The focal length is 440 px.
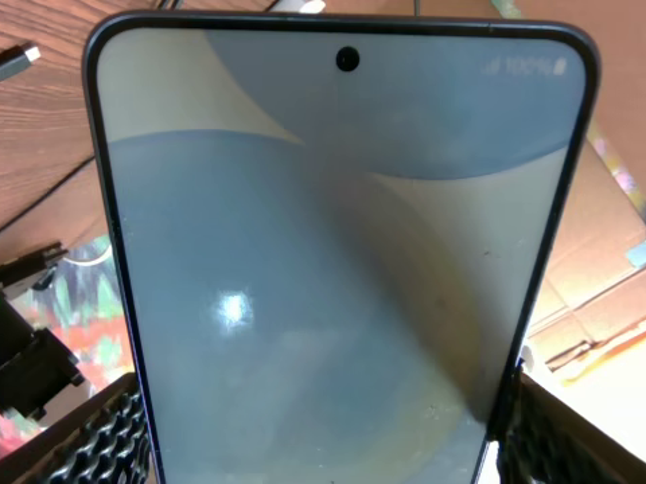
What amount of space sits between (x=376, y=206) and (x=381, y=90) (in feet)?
0.06

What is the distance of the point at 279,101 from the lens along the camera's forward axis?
65 millimetres

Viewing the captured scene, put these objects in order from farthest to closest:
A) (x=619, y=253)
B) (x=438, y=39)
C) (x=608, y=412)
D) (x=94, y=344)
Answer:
(x=94, y=344)
(x=608, y=412)
(x=619, y=253)
(x=438, y=39)

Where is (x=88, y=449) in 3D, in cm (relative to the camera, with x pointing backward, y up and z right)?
(-7.0, -3.4, -3.9)

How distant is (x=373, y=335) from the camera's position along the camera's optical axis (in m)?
0.08

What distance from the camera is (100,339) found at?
118.4 cm

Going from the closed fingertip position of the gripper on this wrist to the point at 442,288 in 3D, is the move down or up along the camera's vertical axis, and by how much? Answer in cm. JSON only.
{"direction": "up", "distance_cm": 2.6}

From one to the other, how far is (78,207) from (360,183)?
568 mm

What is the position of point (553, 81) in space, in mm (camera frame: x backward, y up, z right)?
(-65, 23, 34)

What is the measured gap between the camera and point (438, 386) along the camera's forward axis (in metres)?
0.09

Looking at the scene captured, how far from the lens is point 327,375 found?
3.39 inches

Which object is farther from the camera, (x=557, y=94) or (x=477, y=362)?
(x=477, y=362)

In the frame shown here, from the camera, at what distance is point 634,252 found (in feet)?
2.86

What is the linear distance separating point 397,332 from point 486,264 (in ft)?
0.07

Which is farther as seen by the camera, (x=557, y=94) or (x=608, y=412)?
(x=608, y=412)

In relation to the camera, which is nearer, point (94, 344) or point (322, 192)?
point (322, 192)

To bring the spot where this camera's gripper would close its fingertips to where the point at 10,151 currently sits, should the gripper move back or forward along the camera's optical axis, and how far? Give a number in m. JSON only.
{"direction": "forward", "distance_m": 0.216}

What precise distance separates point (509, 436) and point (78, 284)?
1.27m

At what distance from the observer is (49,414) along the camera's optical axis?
444 mm

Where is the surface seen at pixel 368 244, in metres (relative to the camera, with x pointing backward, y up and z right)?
(-0.075, 0.000, 0.008)

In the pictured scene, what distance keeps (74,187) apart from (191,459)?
46.0cm

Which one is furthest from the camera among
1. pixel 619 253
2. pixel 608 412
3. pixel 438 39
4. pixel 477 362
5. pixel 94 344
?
pixel 94 344

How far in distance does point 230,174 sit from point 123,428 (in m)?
0.05

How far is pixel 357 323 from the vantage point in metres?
0.08

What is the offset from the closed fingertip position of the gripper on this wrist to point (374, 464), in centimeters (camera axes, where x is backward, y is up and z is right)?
(-0.2, -1.6, 1.6)

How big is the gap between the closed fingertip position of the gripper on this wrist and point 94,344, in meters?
1.29

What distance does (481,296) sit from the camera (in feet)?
0.26
